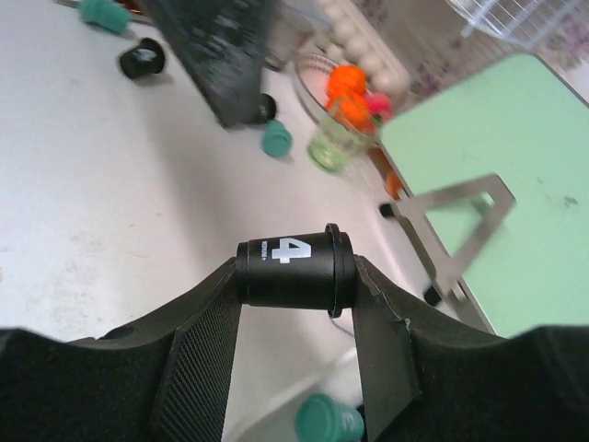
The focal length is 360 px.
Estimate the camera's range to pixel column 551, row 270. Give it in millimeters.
393
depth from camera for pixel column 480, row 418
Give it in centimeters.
4.8
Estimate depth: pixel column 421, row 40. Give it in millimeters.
670
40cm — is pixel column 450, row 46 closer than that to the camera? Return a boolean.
False
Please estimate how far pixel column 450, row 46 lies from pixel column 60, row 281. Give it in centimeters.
68.2
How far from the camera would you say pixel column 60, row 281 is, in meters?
0.225
